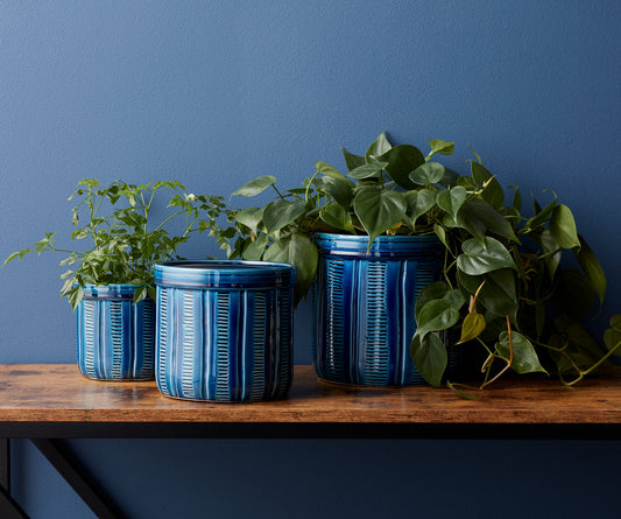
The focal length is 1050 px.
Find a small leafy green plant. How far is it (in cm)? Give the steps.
Location: (126, 233)
Endpoints: (5, 264), (221, 201)
Span in pixels = √((221 - 5)² + (264 - 201)²) = 225 px
True span ≈ 30.6 cm
Depth = focal length · true span / span in pixels = 1050 · 30.6 / 225 = 142.8 cm
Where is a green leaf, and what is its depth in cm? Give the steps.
Location: (296, 258)
Endpoints: (287, 237), (309, 287)
Span in pixels = √((309 - 287)² + (287 - 237)²) = 55 px
True span ≈ 7.0 cm
Depth = focal length · true span / span in pixels = 1050 · 7.0 / 55 = 133.6 cm
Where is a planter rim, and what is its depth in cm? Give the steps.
Location: (224, 274)
Endpoints: (154, 273), (295, 274)
Span in pixels = √((295 - 154)² + (274 - 273)²) = 141 px
True span ≈ 16.6 cm
Depth = focal length · true span / span in pixels = 1050 · 16.6 / 141 = 123.6 cm
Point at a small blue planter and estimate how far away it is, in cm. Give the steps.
Location: (371, 307)
Endpoints: (355, 384), (385, 236)
Span in pixels = √((385 - 355)² + (384 - 236)²) = 151 px
True span ≈ 19.0 cm
Depth = focal length · true span / span in pixels = 1050 · 19.0 / 151 = 132.1 cm
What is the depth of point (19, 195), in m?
1.523
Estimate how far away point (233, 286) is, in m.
1.232
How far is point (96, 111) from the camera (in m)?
1.520
